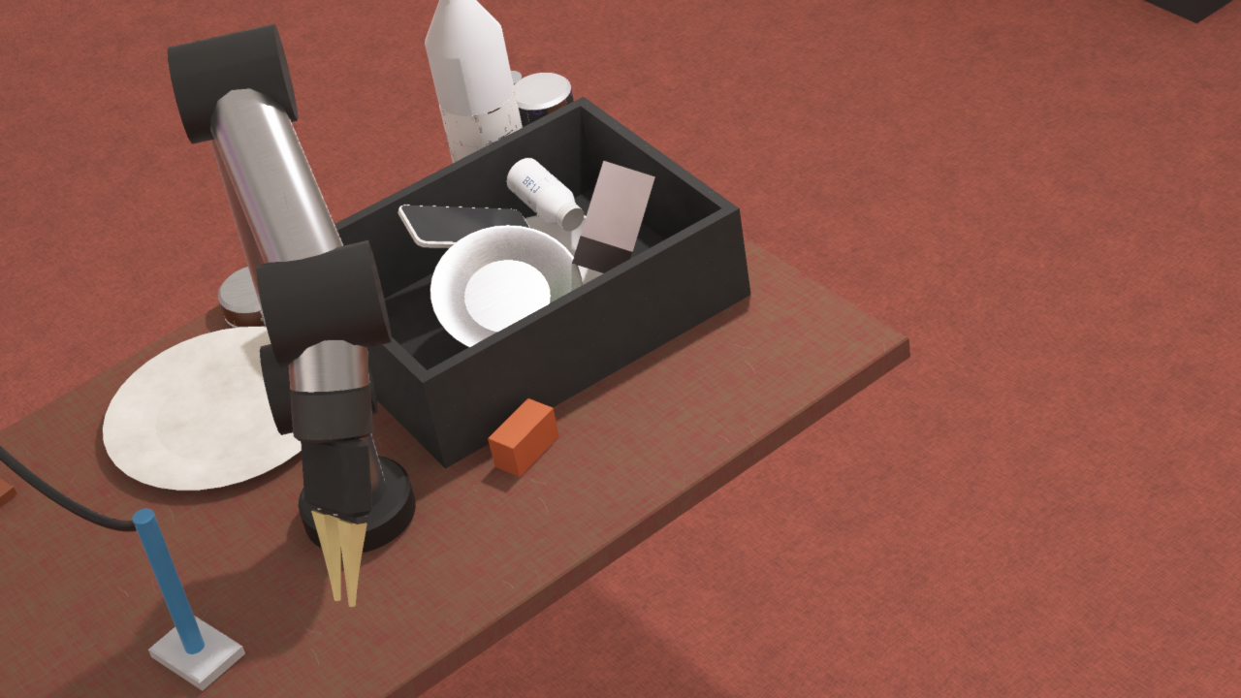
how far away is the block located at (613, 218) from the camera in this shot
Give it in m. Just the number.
2.37
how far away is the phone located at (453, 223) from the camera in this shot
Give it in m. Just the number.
2.46
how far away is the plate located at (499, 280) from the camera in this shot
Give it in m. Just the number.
2.42
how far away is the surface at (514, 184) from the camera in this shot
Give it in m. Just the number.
2.53
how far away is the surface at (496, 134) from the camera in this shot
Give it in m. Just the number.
2.55
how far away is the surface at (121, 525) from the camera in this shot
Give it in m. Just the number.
2.08
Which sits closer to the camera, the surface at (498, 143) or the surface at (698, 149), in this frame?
surface at (498, 143)
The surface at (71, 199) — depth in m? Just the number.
4.24
